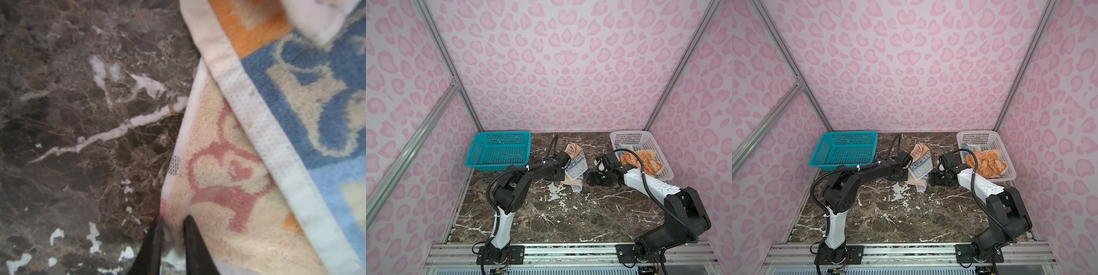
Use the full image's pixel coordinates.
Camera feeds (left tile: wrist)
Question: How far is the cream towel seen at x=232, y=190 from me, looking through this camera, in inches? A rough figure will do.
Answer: 4 inches

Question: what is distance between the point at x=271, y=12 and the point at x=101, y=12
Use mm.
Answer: 85 millimeters

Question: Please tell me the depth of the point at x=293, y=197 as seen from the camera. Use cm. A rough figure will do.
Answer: 8 centimeters

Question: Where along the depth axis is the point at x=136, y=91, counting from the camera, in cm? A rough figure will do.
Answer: 8 centimeters

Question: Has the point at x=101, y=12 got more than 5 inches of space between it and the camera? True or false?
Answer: False

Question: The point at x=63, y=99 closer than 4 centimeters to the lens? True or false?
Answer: False

